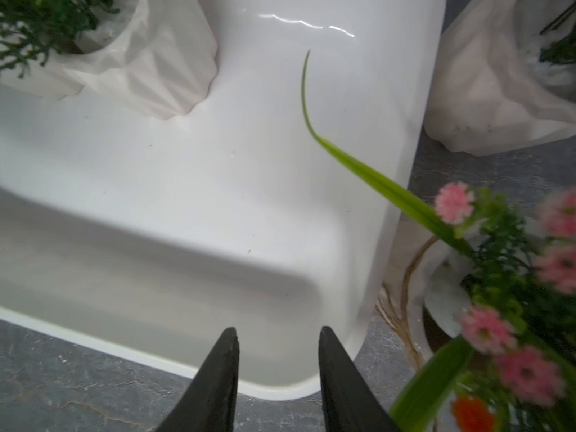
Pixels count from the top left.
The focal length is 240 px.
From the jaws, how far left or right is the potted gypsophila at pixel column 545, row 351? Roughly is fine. 59 millimeters right
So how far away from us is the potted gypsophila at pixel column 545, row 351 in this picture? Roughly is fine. approximately 54 millimeters
